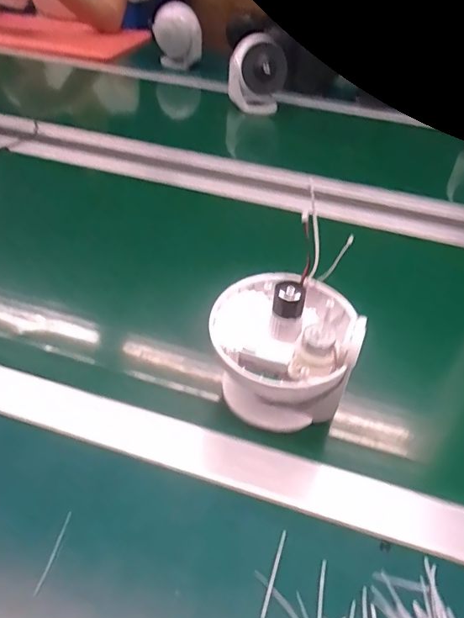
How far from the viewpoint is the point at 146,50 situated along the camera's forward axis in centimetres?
168.2

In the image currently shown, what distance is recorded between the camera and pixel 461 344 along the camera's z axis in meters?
0.824

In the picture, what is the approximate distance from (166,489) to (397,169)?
1133mm

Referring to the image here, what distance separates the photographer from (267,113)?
3.576 ft

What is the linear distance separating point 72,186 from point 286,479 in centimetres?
97.4

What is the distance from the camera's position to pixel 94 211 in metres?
1.246

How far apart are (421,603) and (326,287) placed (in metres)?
0.237

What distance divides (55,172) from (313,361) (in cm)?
92.7

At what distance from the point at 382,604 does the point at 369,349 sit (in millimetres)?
615

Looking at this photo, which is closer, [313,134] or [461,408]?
[461,408]

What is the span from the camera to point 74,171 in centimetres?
109.0

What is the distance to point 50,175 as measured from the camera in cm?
106.9

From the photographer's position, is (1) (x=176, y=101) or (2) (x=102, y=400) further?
(1) (x=176, y=101)

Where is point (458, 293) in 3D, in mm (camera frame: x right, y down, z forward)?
(386, -27, 787)

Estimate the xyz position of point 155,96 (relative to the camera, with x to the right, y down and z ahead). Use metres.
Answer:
(-0.227, -0.630, 1.403)

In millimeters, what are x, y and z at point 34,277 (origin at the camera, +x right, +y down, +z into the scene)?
(-553, -89, 1320)

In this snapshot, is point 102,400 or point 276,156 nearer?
point 102,400

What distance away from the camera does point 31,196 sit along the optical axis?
1105 millimetres

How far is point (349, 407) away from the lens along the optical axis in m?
0.909

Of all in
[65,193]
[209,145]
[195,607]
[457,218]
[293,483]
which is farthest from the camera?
[209,145]

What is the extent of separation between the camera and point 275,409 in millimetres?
385

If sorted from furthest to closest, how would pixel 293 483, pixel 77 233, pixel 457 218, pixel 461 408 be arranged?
pixel 77 233 > pixel 461 408 > pixel 457 218 > pixel 293 483

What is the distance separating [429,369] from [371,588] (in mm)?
638
